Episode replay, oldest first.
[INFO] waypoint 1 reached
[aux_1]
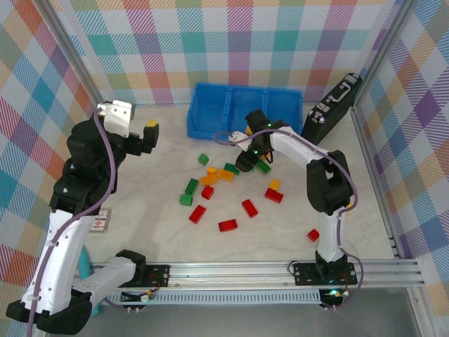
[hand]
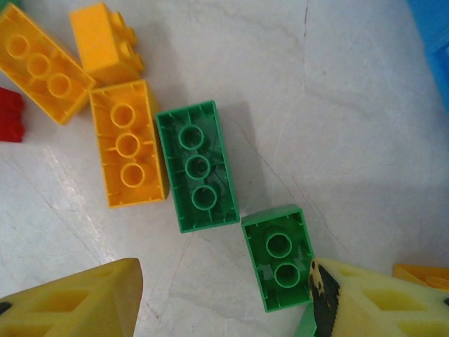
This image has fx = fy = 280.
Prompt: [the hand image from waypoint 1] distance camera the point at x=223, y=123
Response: 6.4 in.

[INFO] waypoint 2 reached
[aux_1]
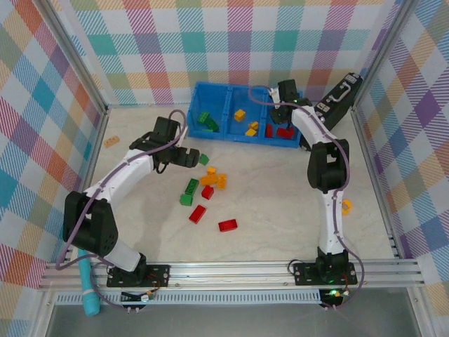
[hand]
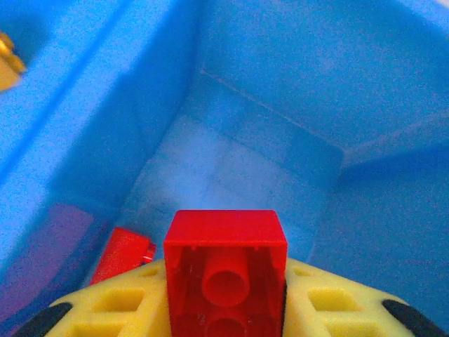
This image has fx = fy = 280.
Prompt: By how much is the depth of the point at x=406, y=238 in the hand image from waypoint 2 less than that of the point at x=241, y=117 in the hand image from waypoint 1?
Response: 1.4 in.

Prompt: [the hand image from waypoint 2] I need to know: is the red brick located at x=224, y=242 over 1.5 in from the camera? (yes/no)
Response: Yes.

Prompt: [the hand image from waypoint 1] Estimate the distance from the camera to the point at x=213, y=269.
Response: 6.5 in.

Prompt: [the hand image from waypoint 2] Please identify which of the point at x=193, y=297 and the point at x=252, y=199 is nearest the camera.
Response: The point at x=193, y=297.

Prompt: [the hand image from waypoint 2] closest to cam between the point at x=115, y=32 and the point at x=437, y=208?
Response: The point at x=115, y=32.

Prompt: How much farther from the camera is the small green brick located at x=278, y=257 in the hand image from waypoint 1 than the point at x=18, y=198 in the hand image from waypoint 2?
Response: 3.2 in.

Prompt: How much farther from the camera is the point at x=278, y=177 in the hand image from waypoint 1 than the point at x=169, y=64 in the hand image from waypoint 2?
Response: 1.9 in.

